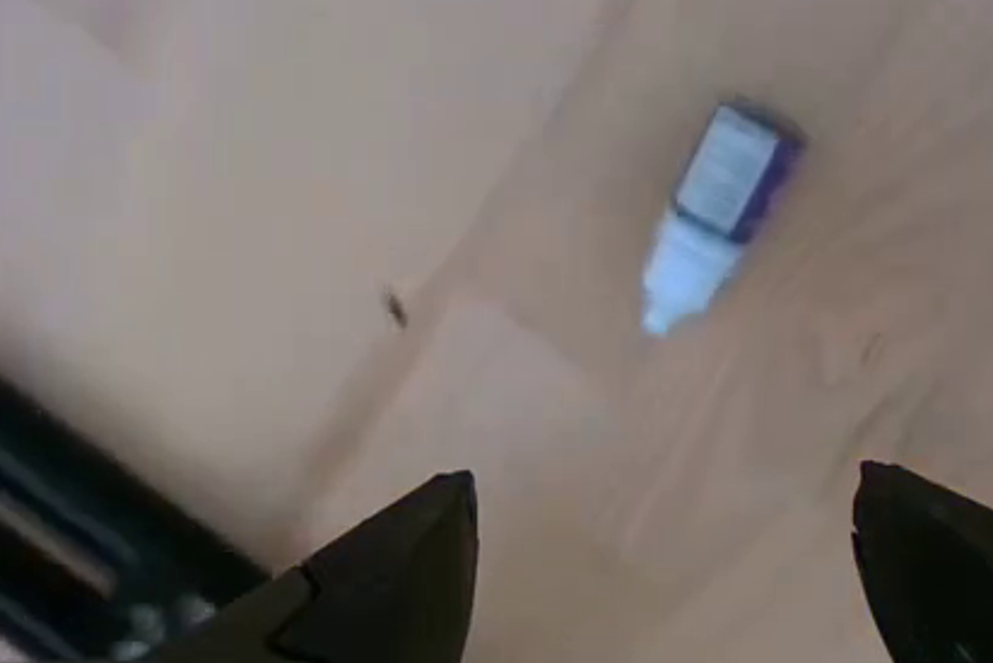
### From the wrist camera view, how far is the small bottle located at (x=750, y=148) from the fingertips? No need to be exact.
8 centimeters

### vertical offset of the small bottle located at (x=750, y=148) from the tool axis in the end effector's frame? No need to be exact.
up: 4 centimeters

